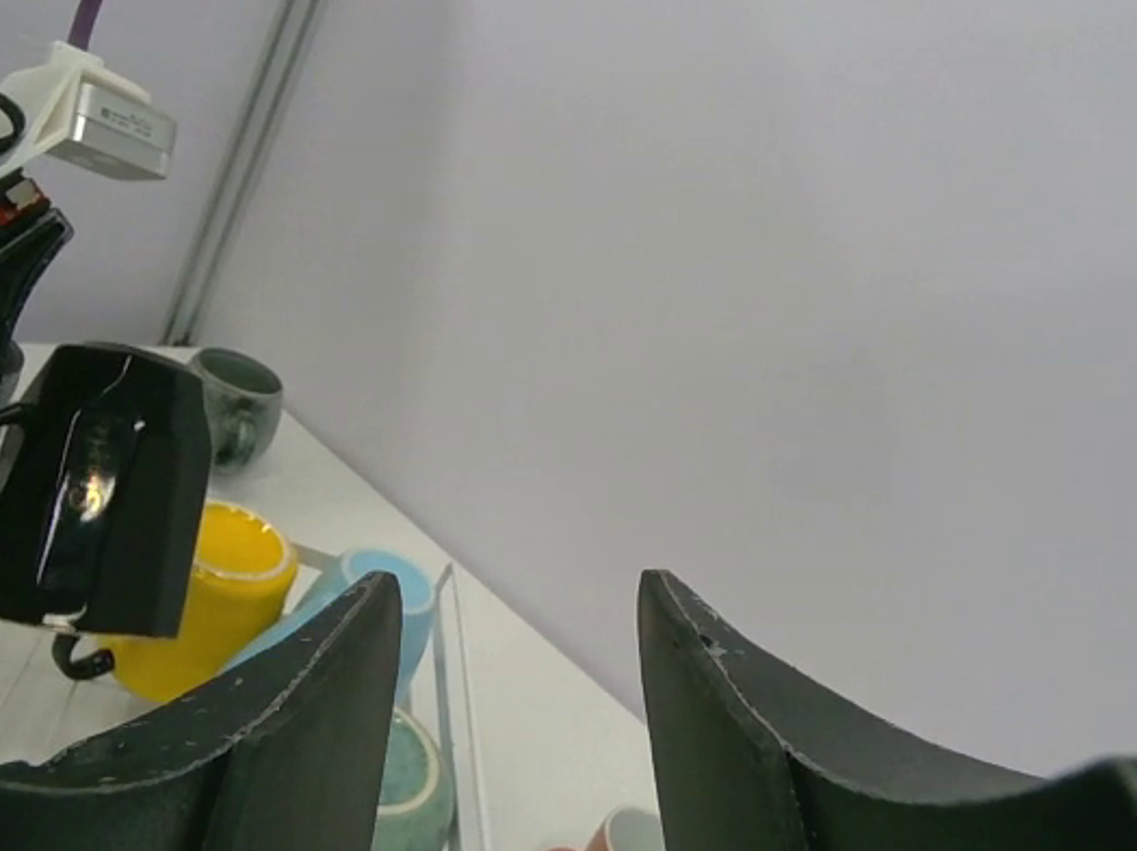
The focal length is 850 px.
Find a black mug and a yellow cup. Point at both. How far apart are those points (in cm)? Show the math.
Black mug: at (85, 544), depth ≈ 30.9 cm
Yellow cup: at (247, 564), depth ≈ 44.7 cm
Gap in the image plane ≈ 2.5 cm
Depth gap = 44.7 − 30.9 = 13.8 cm
Total distance = √(gap in the image plane² + depth gap²) = √(2.5² + 13.8²) = 14.0 cm
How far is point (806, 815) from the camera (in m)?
0.06
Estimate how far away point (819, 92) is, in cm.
63.6
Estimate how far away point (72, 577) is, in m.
0.31
